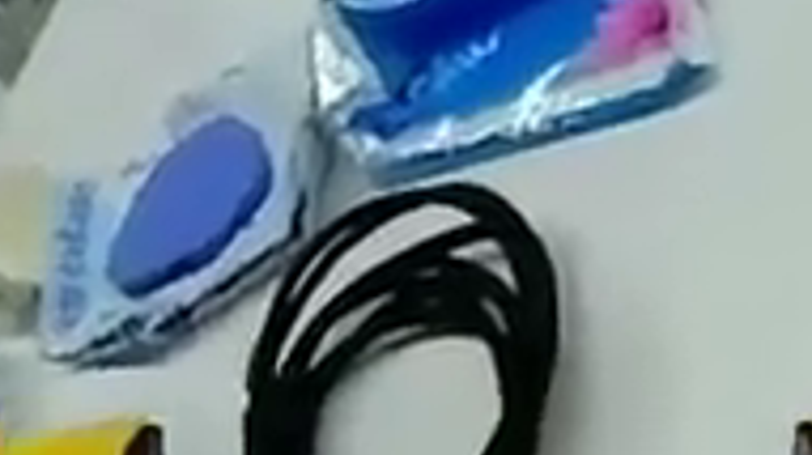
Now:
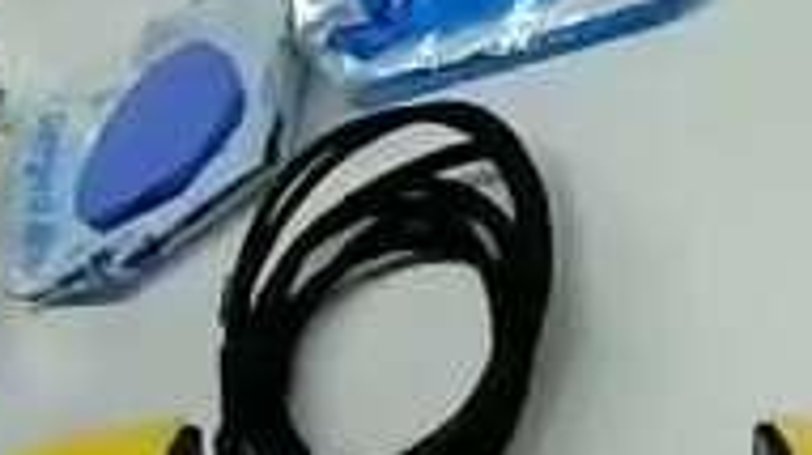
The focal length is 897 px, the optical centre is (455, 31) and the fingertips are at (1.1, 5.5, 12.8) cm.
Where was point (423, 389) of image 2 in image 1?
out of view
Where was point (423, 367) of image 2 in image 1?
[434, 435]
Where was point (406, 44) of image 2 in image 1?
[424, 126]
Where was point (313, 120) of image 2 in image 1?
[335, 199]
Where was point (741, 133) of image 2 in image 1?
[739, 215]
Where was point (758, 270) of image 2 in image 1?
[754, 345]
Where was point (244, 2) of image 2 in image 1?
[270, 79]
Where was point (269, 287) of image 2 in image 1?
[292, 358]
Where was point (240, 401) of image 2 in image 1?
out of view
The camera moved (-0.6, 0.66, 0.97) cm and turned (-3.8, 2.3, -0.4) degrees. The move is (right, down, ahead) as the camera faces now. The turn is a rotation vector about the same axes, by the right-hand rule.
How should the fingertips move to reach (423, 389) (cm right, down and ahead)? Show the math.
Match in image 1: out of view, so can't triangulate
Depth ≈ 20.3 cm
Right of the camera ≈ -0.8 cm
Down from the camera ≈ 8.6 cm
Offset = (right, down, depth) - fingertips = (-0.8, 8.6, 20.3) - (1.1, 5.5, 12.8) = (-1.9, 3.1, 7.5) cm
Between the fingers? no
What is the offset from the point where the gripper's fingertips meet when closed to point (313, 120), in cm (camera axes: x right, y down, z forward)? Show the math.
Match in image 1: (335, 199)
Lens distortion: too large to triangulate
Depth ≈ 29.9 cm
Right of the camera = (x - centre x) * depth / focal length = (313 - 455) * 29.9 / 897 = -4.7 cm
Down from the camera = (y - centre y) * depth / focal length = (120 - 31) * 29.9 / 897 = 3.0 cm
Offset = (right, down, depth) - fingertips = (-4.7, 3.0, 29.9) - (1.1, 5.5, 12.8) = (-5.8, -2.5, 17.1) cm
Between the fingers? no
